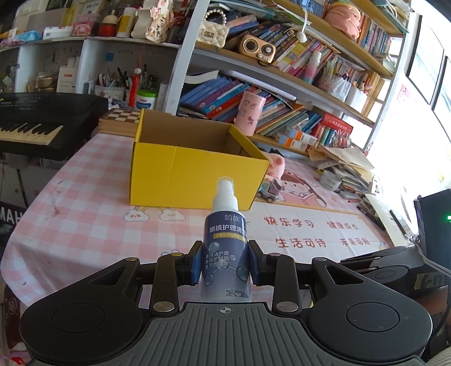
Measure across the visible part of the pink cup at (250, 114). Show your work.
Actual span ≈ 8.2 cm
Edges: (238, 110), (259, 118)
Span in the image = √((259 - 238)² + (118 - 110)²) = 22 px
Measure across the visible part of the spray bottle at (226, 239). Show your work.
Actual span ≈ 2.7 cm
Edges: (203, 241), (246, 239)
Span in the image = √((246 - 203)² + (241 - 239)²) = 43 px
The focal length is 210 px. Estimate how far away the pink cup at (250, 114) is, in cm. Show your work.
Depth = focal length × actual span / span in the image = 210 × 8.2 / 22 = 78.3 cm
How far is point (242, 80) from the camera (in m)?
0.73
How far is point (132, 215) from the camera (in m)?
0.32
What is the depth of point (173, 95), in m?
0.65
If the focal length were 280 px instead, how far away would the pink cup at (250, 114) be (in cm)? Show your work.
Depth = focal length × actual span / span in the image = 280 × 8.2 / 22 = 104.4 cm
